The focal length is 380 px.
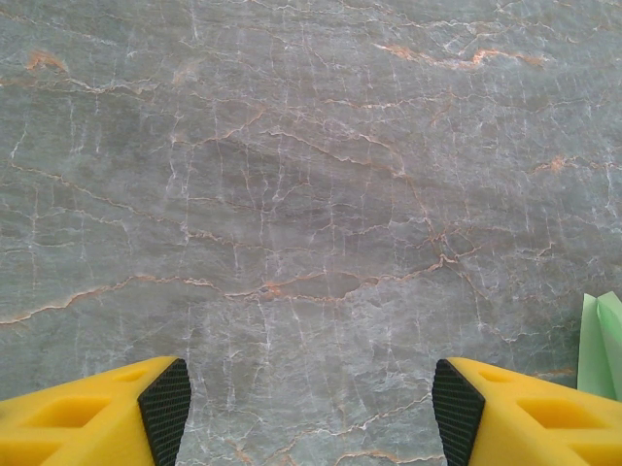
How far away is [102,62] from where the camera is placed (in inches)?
8.78

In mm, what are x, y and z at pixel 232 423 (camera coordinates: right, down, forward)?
(-39, 102, 204)

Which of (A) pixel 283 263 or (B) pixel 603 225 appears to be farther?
(B) pixel 603 225

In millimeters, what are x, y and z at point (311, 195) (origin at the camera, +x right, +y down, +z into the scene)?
(3, -25, 246)

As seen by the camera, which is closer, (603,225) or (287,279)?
(287,279)

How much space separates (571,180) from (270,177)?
0.266 meters

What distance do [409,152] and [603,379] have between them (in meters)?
0.227

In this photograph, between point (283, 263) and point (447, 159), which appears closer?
point (283, 263)

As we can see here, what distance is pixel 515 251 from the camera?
29.0 cm

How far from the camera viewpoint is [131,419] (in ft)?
0.219

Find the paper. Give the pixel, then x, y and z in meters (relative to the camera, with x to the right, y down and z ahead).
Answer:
(602, 349), at (0.229, 0.089, 0.293)

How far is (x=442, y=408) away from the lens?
89 millimetres

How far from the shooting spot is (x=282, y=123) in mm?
251

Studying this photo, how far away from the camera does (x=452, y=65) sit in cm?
31.1

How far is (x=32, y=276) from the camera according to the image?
0.190 m

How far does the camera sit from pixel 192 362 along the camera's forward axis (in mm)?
204

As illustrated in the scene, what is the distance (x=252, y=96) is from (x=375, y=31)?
0.120 meters

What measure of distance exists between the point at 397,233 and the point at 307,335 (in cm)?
9.2
